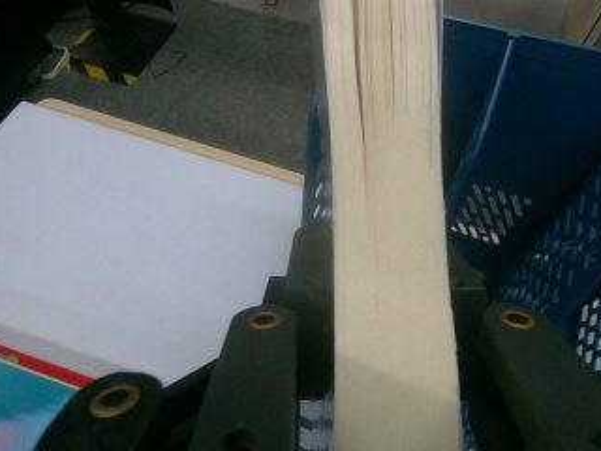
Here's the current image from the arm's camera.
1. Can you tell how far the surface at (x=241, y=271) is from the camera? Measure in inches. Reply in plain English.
The surface at (x=241, y=271) appears at a camera distance of 18.1 inches.
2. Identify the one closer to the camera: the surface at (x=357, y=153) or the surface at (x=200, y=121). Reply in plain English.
For the surface at (x=357, y=153) versus the surface at (x=200, y=121), closer to the camera is the surface at (x=357, y=153).
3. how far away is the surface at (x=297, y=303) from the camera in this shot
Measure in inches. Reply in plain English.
The surface at (x=297, y=303) appears at a camera distance of 3.1 inches.
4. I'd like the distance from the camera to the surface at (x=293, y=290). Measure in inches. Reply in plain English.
From the viewpoint of this photo, the surface at (x=293, y=290) is 3.1 inches away.
